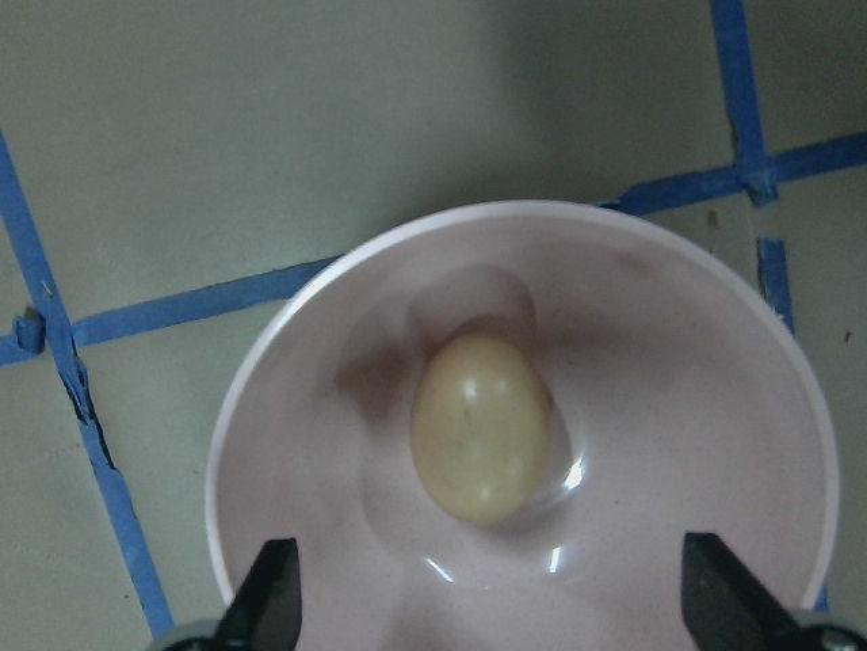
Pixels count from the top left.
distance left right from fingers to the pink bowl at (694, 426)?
My estimate is 2.5in to the right.

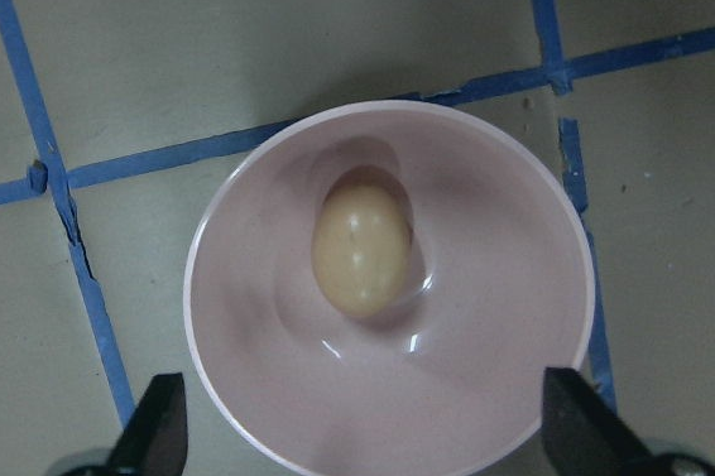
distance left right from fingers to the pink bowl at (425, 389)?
My estimate is 1.5in to the right.

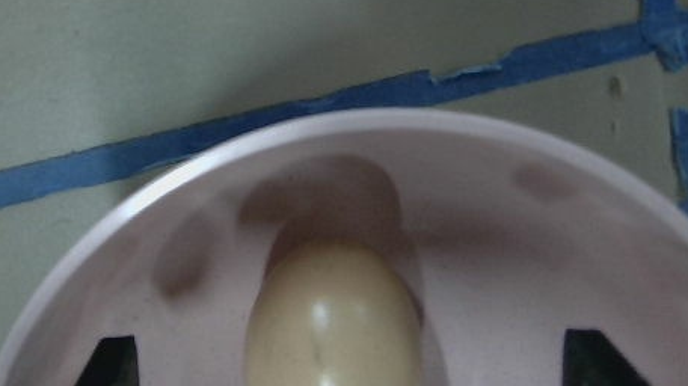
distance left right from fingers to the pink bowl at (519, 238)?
My estimate is 1.8in to the right.

